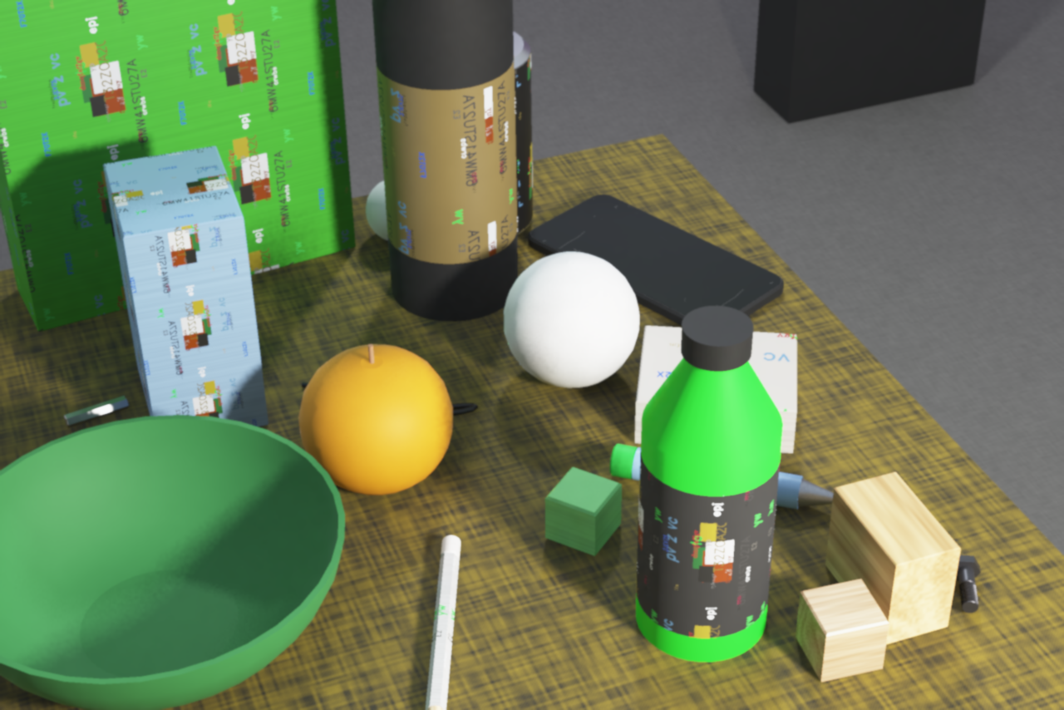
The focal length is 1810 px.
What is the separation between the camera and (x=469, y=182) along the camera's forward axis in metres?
1.003

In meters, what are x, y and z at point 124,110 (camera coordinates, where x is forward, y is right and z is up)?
(1.002, -0.225, 0.135)

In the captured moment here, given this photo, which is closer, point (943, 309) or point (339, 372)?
point (339, 372)

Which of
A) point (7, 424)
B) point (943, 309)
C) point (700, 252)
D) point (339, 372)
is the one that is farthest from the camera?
point (943, 309)

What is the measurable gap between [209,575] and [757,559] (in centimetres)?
26.6

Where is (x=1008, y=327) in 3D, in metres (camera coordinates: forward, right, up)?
(2.201, 0.579, 0.034)

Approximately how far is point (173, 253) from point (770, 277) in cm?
36.4

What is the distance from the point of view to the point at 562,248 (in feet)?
3.618

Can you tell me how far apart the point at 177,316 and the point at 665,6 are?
2.144m

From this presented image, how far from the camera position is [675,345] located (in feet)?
3.227

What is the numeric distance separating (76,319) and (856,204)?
1.560 m

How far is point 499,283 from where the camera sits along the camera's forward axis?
1.054m

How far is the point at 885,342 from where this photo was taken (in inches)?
85.72

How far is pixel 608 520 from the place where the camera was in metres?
0.890

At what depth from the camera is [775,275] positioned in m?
1.076

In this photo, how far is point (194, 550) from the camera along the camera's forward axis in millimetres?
887

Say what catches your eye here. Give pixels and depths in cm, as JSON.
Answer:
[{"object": "ball", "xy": [571, 319], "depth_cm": 95.3}, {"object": "box", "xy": [188, 285], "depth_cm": 91.2}]

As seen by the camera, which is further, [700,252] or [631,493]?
[700,252]
